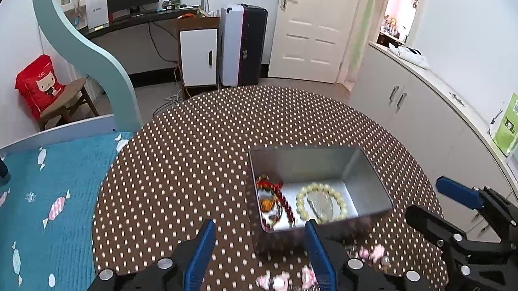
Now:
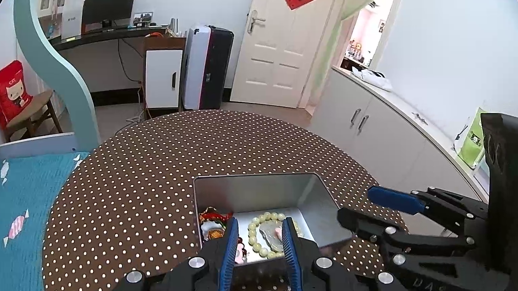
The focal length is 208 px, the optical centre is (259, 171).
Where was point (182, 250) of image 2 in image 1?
[235, 218]
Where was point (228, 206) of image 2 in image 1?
[278, 176]
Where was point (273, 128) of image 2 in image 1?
[316, 103]
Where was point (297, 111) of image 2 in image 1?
[336, 87]
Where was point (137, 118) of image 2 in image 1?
[174, 97]
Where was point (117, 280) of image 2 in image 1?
[169, 248]
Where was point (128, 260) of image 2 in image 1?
[183, 228]
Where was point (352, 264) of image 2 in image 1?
[390, 237]
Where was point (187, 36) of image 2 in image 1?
[220, 15]
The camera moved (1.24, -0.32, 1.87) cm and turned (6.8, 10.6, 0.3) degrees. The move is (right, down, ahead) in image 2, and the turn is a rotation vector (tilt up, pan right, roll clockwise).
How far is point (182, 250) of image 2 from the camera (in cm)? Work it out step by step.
In image 1: (235, 218)
Lens distortion: too large to triangulate
Depth ~ 20.3 cm
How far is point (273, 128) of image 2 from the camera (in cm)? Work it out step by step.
In image 1: (316, 103)
Lens distortion: small
Without the rotation = (316, 103) rotated by (-6.8, -10.6, -0.3) degrees = (275, 131)
Shift in y = 131 - 128 = 3 px, too small to triangulate
Depth ~ 44.4 cm
